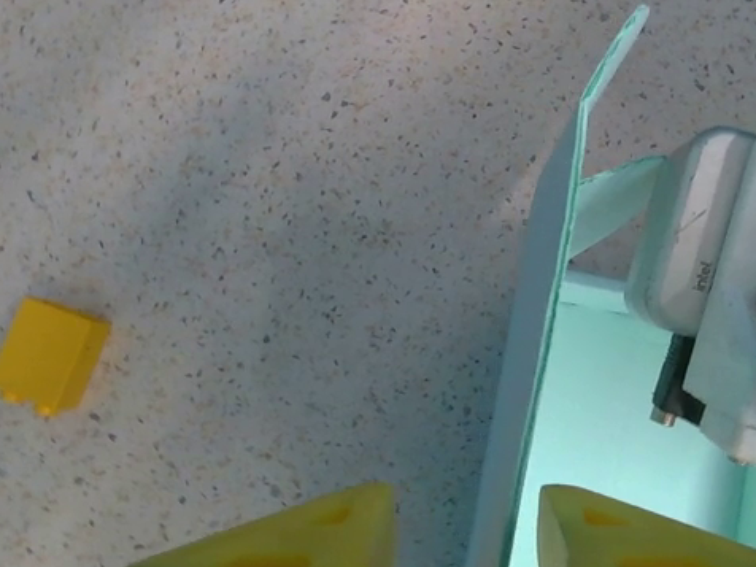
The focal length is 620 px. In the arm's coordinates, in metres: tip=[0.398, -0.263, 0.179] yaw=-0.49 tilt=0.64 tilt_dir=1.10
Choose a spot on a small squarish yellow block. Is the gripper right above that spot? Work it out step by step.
Small squarish yellow block: at (48, 356)
Where the gripper would land: (471, 437)
Error right in the picture ≈ -0.172 m
Error up in the picture ≈ 0.031 m
Picture right, in the arm's axes = (cos(yaw), sin(yaw)) = (cos(-0.49), sin(-0.49)) = (0.882, -0.471)
Picture up, in the arm's axes = (-sin(yaw), cos(yaw)) = (0.471, 0.882)
Move = error right × picture right + error up × picture up = -0.172 × (0.882, -0.471) + 0.031 × (0.471, 0.882) = (-0.137, 0.108) m
Goal = tip + move = (0.398, -0.263) + (-0.137, 0.108) = (0.261, -0.155) m
Distance to move = √((-0.137)² + 0.108²) = 0.174 m
Lined up (within 0.02 m)? 0.174 ≥ 0.02, so no
